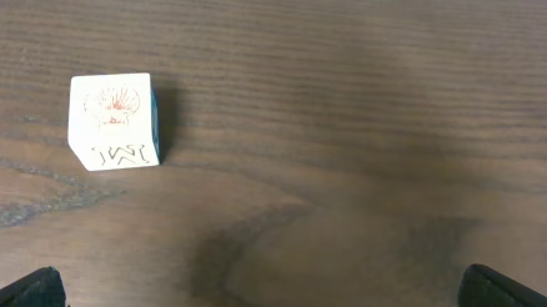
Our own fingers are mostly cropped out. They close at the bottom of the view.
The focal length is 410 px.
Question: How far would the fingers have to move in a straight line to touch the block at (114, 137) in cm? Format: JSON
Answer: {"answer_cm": 8.5}

